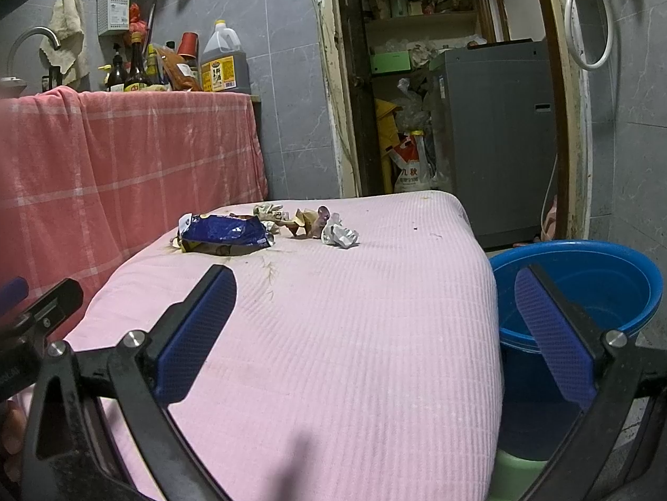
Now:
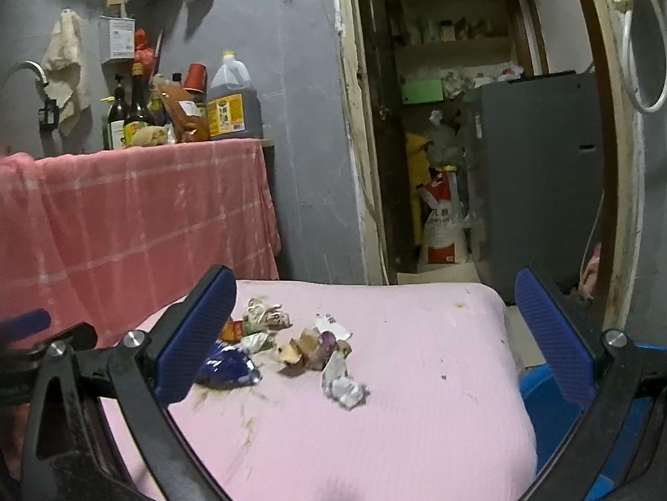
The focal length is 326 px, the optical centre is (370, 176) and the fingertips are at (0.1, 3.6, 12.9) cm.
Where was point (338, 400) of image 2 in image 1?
[338, 242]
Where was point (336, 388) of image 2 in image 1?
[336, 230]
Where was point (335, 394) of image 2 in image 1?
[335, 236]
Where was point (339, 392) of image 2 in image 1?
[338, 233]
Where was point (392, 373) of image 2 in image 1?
[376, 232]
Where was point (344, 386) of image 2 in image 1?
[342, 228]
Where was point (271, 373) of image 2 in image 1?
[282, 239]
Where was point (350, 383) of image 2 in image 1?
[346, 228]
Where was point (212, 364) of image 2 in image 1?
[234, 231]
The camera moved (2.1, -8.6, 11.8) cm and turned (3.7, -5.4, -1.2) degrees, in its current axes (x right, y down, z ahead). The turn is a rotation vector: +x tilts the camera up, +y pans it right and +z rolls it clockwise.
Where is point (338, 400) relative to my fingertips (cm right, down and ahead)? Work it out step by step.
In image 1: (338, 242)
Lens distortion: too large to triangulate
Estimated depth ≈ 21.6 cm
Right of the camera ≈ -2.6 cm
Down from the camera ≈ 18.1 cm
Offset = (right, down, depth) - fingertips = (-2.6, 18.1, 21.6) - (0.1, 3.6, 12.9) = (-2.7, 14.5, 8.7) cm
Is that point where the fingertips would close? no
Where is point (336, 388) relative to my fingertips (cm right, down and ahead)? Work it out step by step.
In image 1: (336, 230)
Lens distortion: too large to triangulate
Estimated depth ≈ 21.2 cm
Right of the camera ≈ -2.6 cm
Down from the camera ≈ 16.5 cm
Offset = (right, down, depth) - fingertips = (-2.6, 16.5, 21.2) - (0.1, 3.6, 12.9) = (-2.7, 12.9, 8.3) cm
Is that point where the fingertips would close? no
